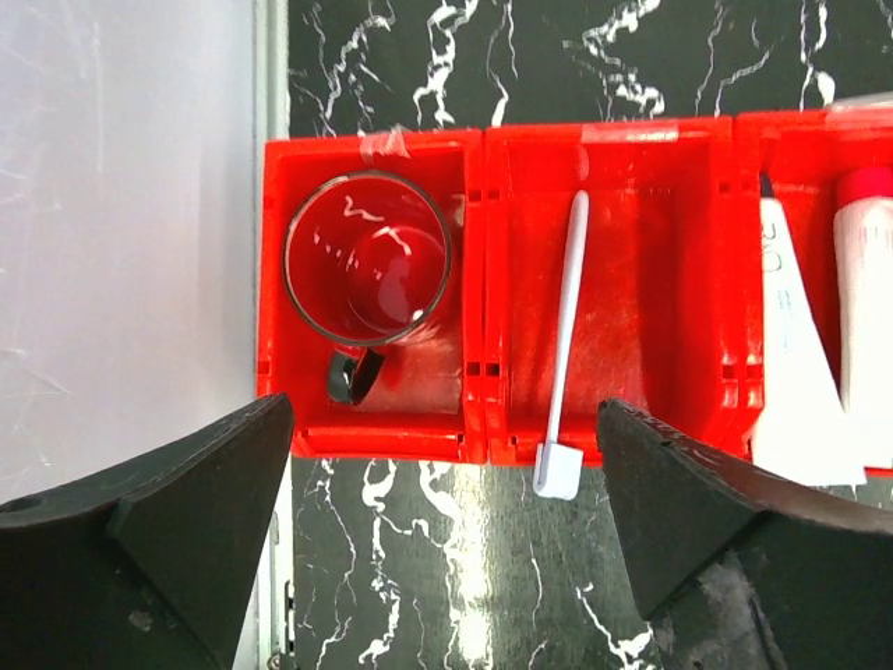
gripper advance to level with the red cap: 172 mm.
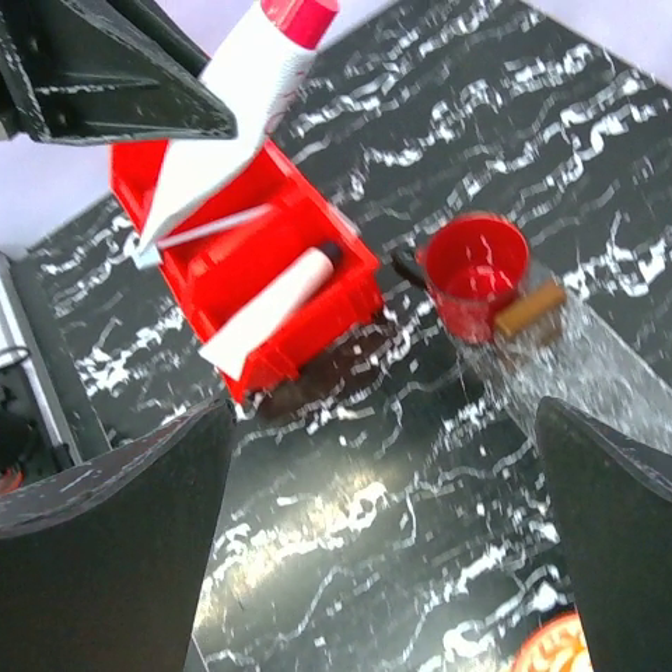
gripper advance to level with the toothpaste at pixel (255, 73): 156 mm.
